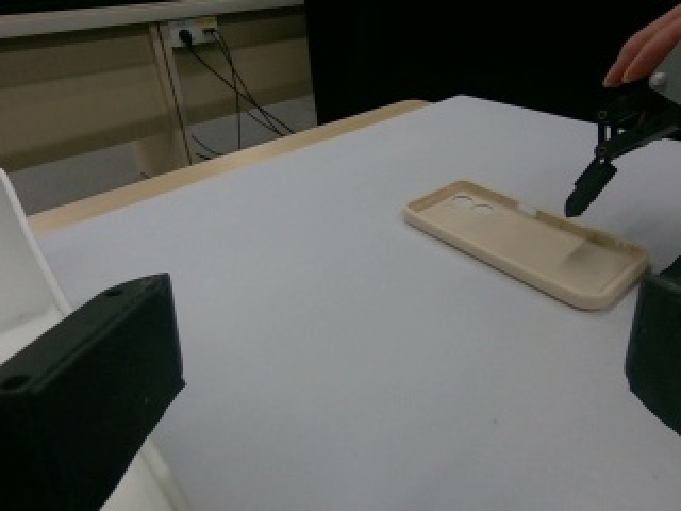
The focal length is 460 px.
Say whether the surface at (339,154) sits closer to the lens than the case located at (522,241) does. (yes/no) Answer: no
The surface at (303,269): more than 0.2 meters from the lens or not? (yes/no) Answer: yes
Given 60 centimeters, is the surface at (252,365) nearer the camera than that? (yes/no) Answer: yes
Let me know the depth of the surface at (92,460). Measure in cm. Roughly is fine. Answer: 7 centimeters
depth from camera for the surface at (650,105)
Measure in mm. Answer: 255 millimeters
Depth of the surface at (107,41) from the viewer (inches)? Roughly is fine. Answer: 56 inches
